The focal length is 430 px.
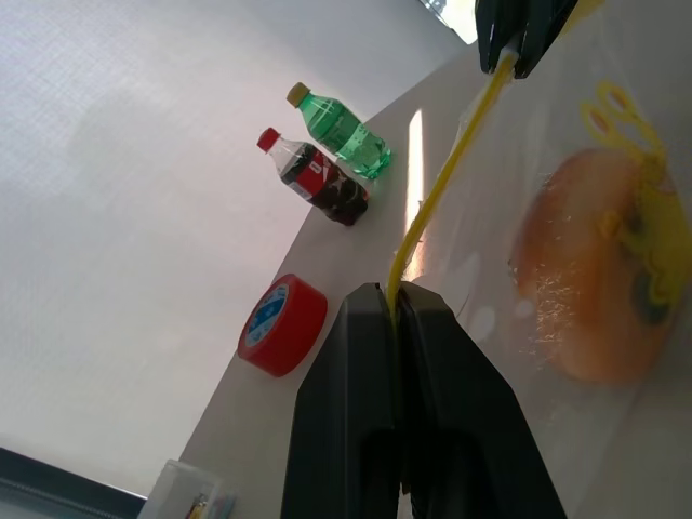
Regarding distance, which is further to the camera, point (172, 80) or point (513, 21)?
point (172, 80)

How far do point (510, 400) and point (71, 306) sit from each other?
790mm

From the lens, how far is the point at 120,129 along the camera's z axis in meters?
0.715

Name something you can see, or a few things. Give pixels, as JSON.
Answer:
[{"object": "orange snack", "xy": [589, 281]}]

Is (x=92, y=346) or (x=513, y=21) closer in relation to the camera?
(x=513, y=21)

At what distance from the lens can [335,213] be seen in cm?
57.8

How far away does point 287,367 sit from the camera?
0.501 metres

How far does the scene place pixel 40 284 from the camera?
26.42 inches

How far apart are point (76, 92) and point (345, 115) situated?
45.7 centimetres

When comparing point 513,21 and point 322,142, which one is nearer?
point 513,21

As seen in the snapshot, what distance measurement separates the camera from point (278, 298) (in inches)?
20.57

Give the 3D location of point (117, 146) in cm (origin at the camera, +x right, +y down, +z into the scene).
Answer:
(-38.7, -19.5, 71.6)

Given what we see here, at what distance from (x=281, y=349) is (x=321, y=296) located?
0.081m

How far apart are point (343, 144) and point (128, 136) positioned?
1.325 ft

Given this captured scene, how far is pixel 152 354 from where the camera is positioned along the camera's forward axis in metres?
0.753

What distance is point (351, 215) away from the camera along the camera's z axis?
0.589 metres

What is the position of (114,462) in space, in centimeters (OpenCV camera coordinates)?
(-40.3, 34.7, 73.2)

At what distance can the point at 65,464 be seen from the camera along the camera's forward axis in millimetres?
699
